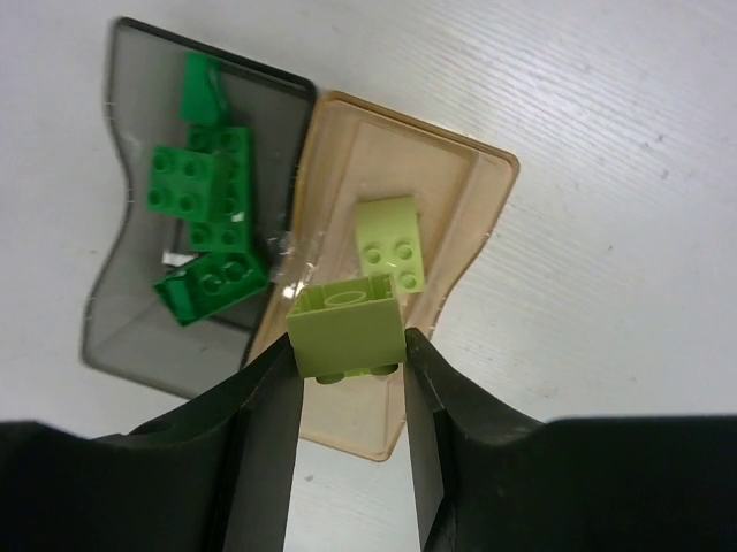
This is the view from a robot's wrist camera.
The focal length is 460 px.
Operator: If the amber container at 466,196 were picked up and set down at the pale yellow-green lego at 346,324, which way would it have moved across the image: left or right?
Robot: left
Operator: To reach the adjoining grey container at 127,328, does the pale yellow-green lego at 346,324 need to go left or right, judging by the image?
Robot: left
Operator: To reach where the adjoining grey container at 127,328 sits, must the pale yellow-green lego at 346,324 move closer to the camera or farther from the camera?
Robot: farther
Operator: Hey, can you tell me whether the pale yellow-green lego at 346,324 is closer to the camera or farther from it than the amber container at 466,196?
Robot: closer
